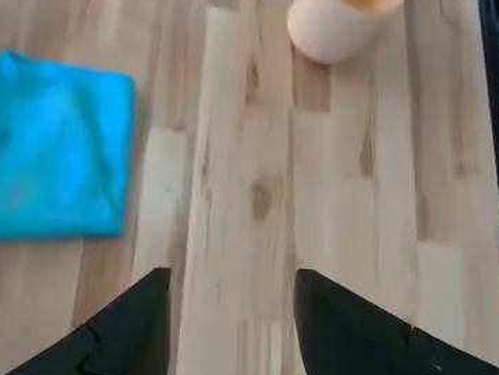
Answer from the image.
gripper tip distance to the mug (meters): 0.360
